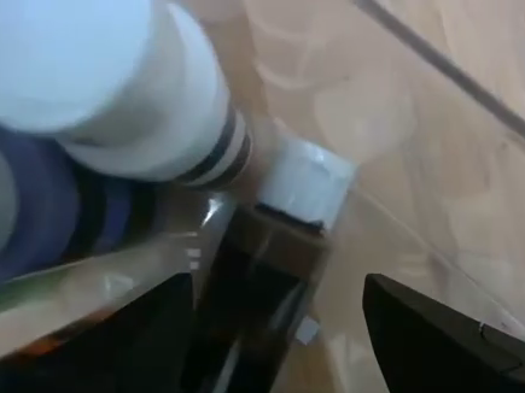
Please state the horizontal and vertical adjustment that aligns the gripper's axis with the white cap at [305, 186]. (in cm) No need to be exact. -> right 1 cm; up 2 cm
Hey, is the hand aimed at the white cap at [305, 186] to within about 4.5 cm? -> yes
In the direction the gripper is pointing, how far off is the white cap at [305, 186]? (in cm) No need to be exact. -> 3 cm
